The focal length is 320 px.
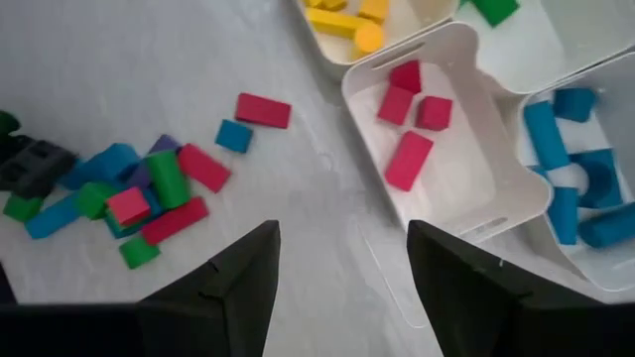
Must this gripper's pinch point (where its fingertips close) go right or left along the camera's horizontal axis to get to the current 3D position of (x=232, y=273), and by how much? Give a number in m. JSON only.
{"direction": "left", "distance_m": 0.028}

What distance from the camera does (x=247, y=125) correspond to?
1.253ft

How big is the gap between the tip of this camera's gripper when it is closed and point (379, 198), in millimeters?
275

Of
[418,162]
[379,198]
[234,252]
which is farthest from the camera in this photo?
[379,198]

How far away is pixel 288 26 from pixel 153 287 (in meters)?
0.351

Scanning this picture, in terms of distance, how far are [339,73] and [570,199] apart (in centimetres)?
27.6

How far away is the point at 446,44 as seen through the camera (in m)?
0.326

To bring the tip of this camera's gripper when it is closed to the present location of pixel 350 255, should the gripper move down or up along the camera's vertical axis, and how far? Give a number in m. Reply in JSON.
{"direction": "down", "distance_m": 0.072}

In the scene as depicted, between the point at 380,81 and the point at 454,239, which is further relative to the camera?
the point at 380,81

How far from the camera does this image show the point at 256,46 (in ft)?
1.260

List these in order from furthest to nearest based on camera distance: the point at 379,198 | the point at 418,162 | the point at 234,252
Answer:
the point at 379,198, the point at 418,162, the point at 234,252

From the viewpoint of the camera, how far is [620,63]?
310 millimetres

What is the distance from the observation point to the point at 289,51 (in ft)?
1.255

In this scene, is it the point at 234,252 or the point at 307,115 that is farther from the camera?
the point at 307,115

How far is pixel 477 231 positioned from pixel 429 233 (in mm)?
257

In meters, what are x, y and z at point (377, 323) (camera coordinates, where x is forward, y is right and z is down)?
(0.375, 0.071, 0.170)

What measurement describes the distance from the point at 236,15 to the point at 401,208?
301 millimetres

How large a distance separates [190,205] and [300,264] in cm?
14.3

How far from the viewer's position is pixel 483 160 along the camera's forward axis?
36.9cm

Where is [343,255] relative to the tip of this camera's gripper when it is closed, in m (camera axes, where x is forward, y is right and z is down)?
(0.268, 0.021, 0.072)

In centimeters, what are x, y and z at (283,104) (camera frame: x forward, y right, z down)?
(37.4, -3.9, -8.5)

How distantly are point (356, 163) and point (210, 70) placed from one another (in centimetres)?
20.6

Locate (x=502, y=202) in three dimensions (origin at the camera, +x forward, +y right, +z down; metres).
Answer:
(0.348, 0.202, 0.027)

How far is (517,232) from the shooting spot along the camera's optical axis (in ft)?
1.212

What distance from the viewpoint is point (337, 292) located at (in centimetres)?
37.7

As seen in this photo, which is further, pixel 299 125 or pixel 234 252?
pixel 299 125

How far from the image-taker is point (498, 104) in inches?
12.52
